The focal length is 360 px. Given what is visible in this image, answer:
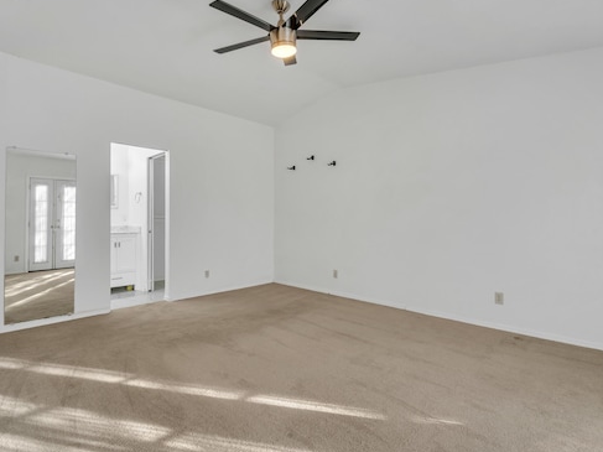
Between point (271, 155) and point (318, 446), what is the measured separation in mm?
4998

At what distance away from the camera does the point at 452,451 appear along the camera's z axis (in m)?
1.96

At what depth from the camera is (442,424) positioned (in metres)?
2.21

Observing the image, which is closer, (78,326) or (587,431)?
(587,431)

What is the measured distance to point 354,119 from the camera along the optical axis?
5.21m

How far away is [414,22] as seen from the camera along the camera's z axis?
334 centimetres

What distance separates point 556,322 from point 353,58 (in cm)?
354

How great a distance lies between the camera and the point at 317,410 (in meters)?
2.33

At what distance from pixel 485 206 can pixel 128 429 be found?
3.90 m

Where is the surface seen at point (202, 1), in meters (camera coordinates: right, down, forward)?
(-0.85, -1.93, 3.07)

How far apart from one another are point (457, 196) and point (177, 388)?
3.53 meters

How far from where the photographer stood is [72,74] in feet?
13.0

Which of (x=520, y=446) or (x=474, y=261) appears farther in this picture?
(x=474, y=261)

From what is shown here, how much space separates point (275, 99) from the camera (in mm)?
5366

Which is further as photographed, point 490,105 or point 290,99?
point 290,99

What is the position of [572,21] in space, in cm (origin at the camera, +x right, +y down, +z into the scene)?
(231, -175, 309)

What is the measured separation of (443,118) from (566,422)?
3.27 m

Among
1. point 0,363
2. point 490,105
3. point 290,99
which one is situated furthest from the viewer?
point 290,99

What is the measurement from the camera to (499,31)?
3.35 metres

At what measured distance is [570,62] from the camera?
3.57 m

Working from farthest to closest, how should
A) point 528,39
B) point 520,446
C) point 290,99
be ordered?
point 290,99
point 528,39
point 520,446

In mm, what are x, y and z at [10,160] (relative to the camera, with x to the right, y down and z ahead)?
(-2939, -666, 3626)

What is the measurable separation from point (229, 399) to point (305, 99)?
4420 millimetres
